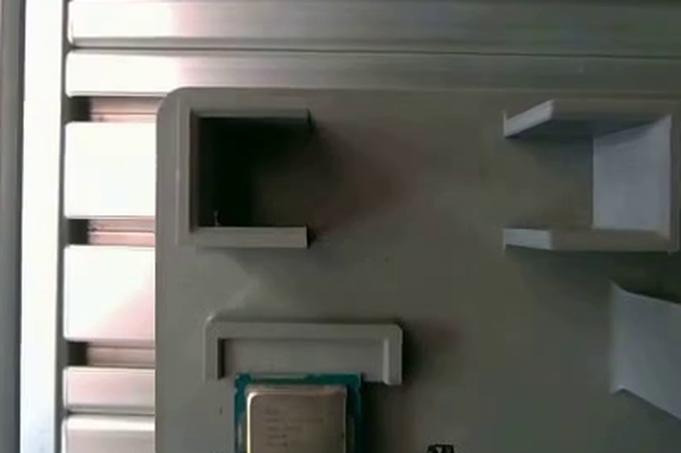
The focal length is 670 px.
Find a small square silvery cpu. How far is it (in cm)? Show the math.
Pixel: (295, 420)
Edges: (238, 436), (356, 436)
Size in pixels = 356 - 238 = 118 px
Actual size ≈ 3.5 cm
Distance = focal length · actual size / size in pixels = 670 · 3.5 / 118 = 19.9 cm
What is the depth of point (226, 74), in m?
0.216
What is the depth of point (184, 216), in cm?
17.0
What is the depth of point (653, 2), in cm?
21.2
